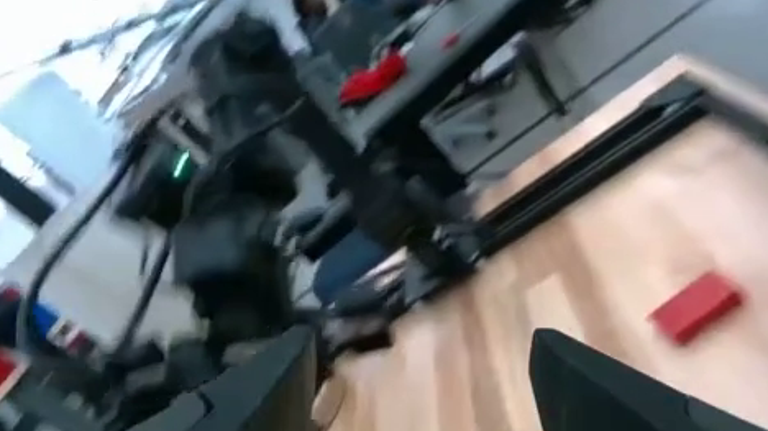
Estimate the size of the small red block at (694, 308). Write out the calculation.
Real size ≈ 6.5 cm
Opposite edges: (662, 332), (731, 282)
Size in the image = √((731 − 662)² + (332 − 282)²) = 85 px
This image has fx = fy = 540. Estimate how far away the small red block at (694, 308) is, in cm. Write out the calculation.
Depth = focal length × real size ÷ size in the image = 540 × 6.5 ÷ 85 = 41.3 cm
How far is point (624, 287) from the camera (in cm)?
52.1
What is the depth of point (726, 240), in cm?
47.4
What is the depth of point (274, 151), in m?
0.45
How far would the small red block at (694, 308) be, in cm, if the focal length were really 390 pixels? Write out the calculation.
Depth = focal length × real size ÷ size in the image = 390 × 6.5 ÷ 85 = 29.8 cm
